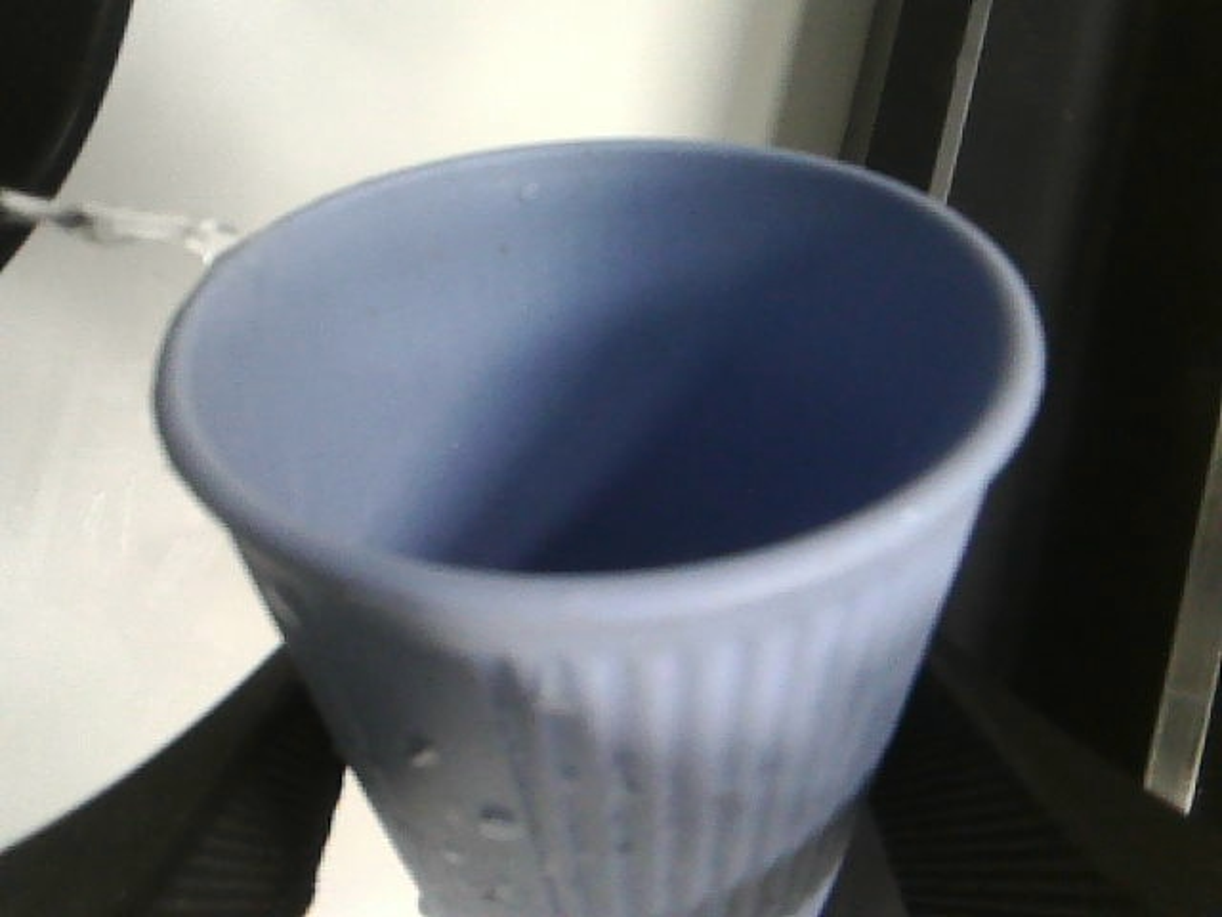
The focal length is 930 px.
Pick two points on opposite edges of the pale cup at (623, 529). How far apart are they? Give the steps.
Real size: about 5.9 cm
Edge pixels: (228, 529), (970, 529)
Apparent size = 970 - 228 = 742 px
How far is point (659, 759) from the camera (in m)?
0.076
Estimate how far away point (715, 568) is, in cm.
6.4
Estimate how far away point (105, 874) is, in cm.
6.6
